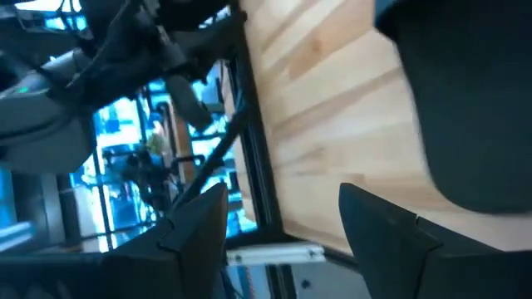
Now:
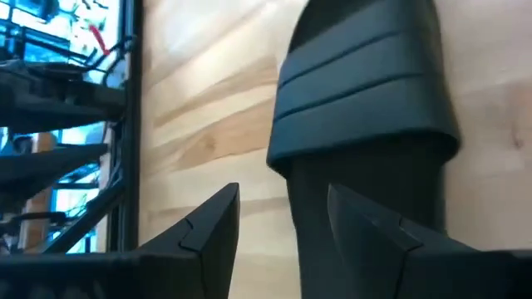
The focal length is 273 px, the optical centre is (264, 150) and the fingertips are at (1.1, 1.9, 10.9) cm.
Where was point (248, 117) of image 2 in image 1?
[347, 8]
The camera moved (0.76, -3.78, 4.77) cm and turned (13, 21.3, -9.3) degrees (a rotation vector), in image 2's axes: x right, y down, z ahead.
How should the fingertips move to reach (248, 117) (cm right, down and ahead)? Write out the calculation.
Match in image 1: (347, 8)
Lens distortion: small, but the point shifts too little to triangulate reliably
Depth: about 25.4 cm
Right of the camera = (x - centre x) * depth / focal length = (248 - 264) * 25.4 / 273 = -1.5 cm
Down from the camera = (y - centre y) * depth / focal length = (117 - 150) * 25.4 / 273 = -3.1 cm
Offset = (right, down, depth) - fingertips = (-1.5, -3.1, 25.4) - (1.1, 1.9, 10.9) = (-2.6, -5.0, 14.5) cm
Between the fingers? no
